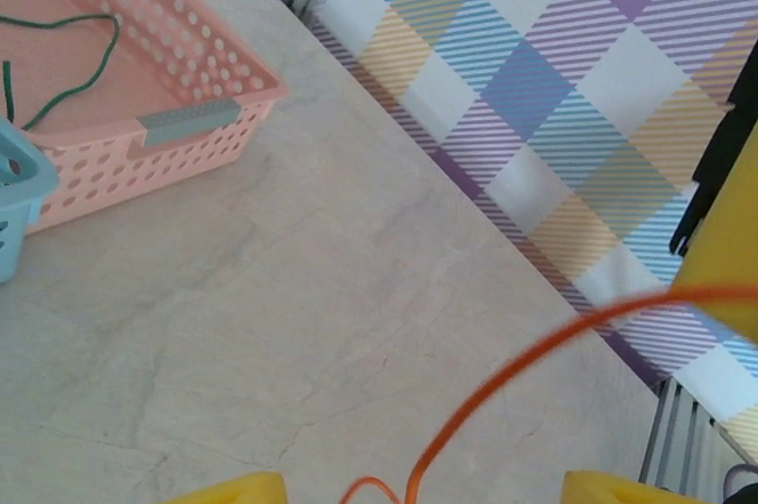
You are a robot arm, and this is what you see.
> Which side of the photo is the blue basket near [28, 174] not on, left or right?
right
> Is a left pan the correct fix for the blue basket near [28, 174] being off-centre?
yes
